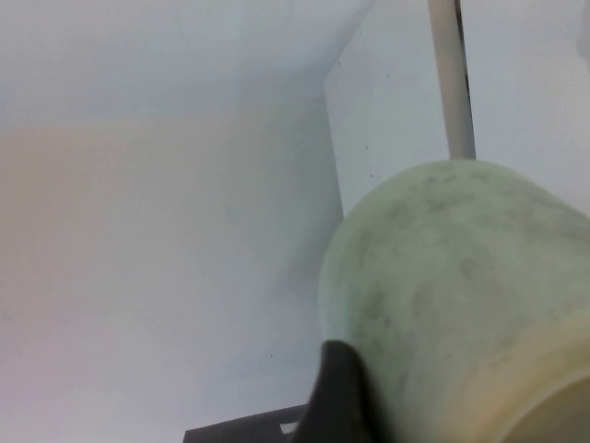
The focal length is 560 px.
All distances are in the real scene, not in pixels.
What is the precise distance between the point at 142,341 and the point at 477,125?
0.978 m

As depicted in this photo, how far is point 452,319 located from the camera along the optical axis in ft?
0.322

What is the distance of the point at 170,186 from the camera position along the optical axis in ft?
4.352

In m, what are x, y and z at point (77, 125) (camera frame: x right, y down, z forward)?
(-0.486, -0.245, 1.273)

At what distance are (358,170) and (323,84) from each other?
0.950ft

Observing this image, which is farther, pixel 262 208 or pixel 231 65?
pixel 262 208

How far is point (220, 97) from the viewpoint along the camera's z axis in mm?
1265

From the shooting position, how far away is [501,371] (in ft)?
0.291

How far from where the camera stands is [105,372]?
1305 mm

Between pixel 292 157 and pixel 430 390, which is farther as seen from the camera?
pixel 292 157

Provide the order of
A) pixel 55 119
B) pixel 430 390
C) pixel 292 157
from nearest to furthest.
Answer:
pixel 430 390 < pixel 55 119 < pixel 292 157

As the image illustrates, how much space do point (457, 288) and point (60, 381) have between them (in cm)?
134.7

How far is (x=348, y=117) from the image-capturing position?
113.1 centimetres

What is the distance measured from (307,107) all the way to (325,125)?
65mm

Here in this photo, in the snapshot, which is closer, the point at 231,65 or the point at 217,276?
the point at 231,65

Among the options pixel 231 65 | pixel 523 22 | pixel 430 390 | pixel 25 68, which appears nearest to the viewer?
pixel 430 390

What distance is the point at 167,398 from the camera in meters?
1.346

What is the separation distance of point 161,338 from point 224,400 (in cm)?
22.1

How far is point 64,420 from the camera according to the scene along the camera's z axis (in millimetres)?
1293

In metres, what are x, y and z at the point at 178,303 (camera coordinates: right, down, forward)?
(-0.274, 0.166, 1.338)

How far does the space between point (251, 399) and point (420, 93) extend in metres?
0.923

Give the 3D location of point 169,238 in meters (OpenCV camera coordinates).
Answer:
(-0.295, 0.012, 1.329)

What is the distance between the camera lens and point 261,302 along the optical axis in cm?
138.9
